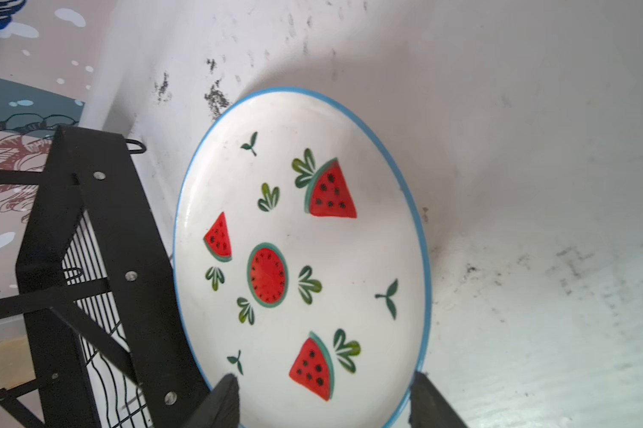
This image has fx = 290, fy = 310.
Input: What is the fingertip distance to the cream flowered plate at (304, 280) (centimeters)? Tell me briefly.
Output: approx 8.6 centimeters
